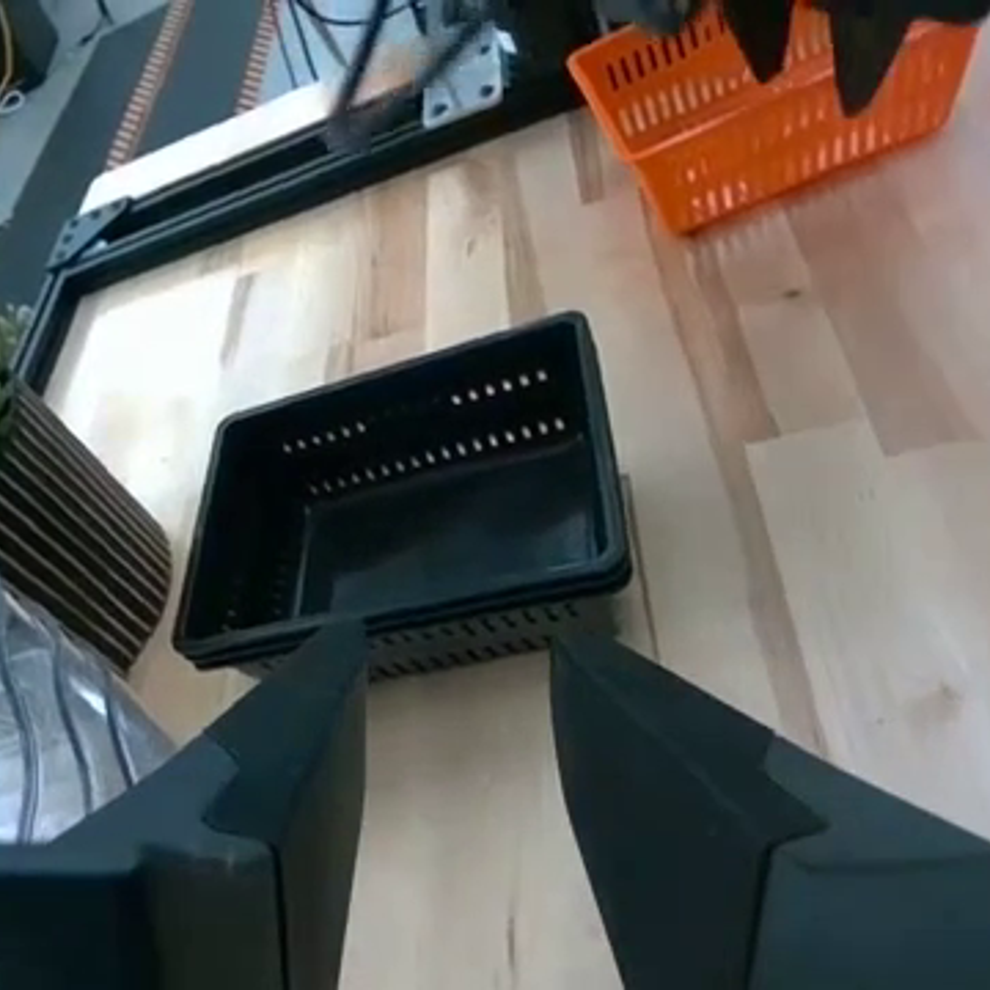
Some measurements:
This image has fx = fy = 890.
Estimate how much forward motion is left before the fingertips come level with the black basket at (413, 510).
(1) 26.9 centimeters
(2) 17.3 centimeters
1
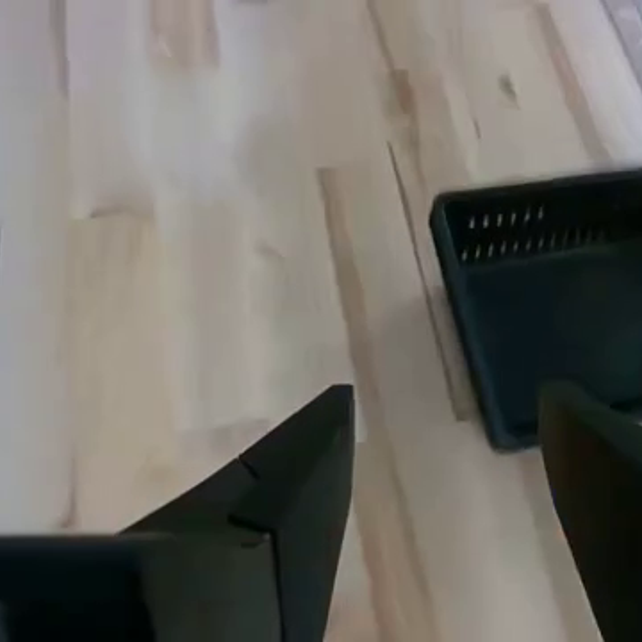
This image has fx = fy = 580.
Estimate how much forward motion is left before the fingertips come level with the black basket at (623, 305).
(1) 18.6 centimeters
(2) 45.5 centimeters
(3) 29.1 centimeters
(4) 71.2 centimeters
1
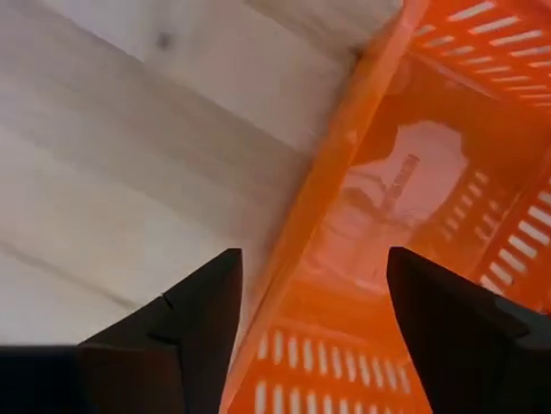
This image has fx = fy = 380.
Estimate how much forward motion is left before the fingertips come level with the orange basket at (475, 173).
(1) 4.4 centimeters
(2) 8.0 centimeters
2
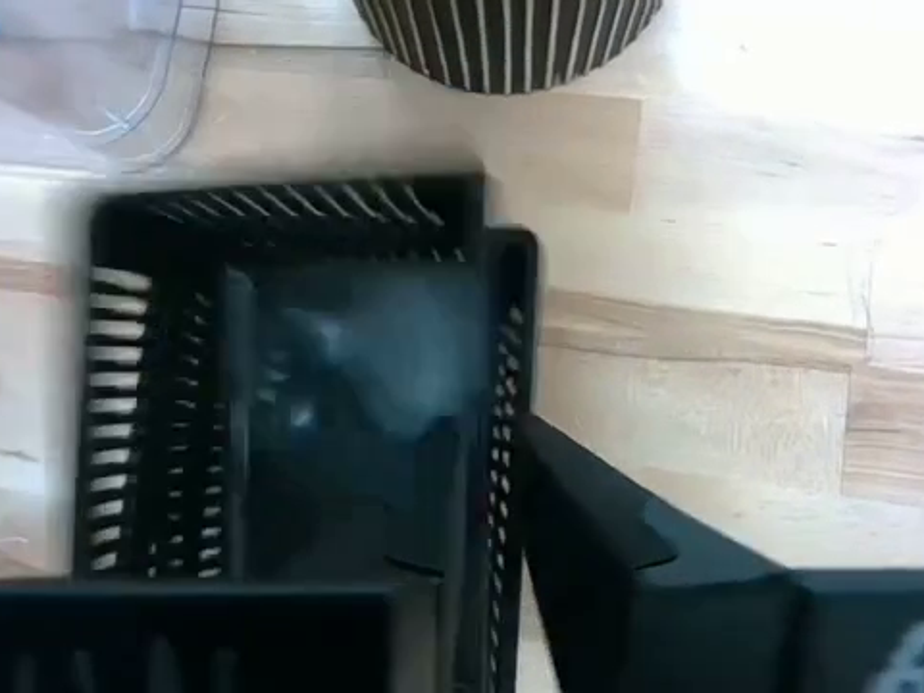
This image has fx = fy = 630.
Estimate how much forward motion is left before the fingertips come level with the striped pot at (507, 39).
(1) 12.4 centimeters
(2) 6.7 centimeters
1
